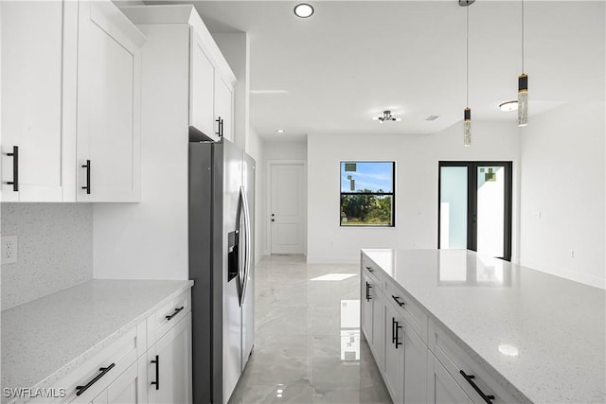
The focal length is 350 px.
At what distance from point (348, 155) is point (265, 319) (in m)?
4.37

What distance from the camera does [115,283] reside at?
1877mm

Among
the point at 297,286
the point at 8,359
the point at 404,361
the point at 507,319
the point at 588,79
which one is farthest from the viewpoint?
the point at 297,286

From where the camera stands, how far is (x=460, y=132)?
714 centimetres

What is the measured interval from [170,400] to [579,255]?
6233 mm

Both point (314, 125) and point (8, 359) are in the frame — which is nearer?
point (8, 359)

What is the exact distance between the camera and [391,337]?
2107 millimetres

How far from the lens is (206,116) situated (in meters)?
2.20

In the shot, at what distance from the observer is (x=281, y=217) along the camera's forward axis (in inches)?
322

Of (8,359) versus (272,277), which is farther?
(272,277)

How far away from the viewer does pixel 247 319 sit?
256cm

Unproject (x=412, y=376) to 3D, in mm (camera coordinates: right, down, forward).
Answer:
(530, 844, 1702)

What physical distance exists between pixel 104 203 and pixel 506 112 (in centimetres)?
624

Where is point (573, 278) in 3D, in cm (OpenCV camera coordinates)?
(426, 121, 554)

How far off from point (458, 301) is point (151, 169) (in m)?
1.70

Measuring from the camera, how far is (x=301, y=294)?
479 cm

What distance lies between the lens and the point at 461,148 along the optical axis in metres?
7.20

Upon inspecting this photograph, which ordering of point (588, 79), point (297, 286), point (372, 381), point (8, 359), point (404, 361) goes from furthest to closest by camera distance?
point (297, 286)
point (588, 79)
point (372, 381)
point (404, 361)
point (8, 359)

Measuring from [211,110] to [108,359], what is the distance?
159 centimetres

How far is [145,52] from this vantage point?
1949mm

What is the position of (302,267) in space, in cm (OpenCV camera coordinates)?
(-1, 126, 677)

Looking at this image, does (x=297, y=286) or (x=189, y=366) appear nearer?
(x=189, y=366)

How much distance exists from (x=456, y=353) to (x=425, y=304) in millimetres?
315
